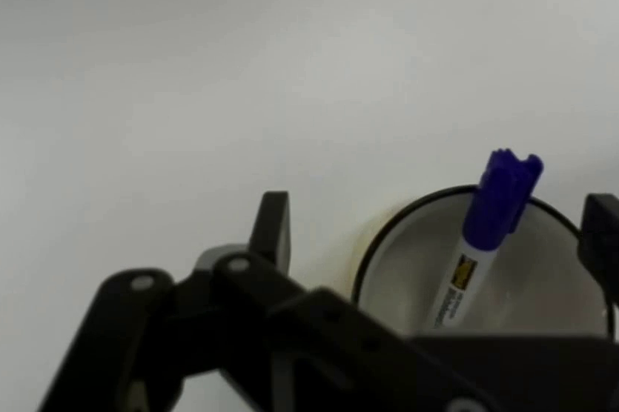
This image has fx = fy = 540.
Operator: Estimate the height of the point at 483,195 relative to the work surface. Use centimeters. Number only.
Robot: 9.7
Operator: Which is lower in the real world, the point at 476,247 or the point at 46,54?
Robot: point at 46,54
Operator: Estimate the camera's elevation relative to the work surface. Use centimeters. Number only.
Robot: 28.2
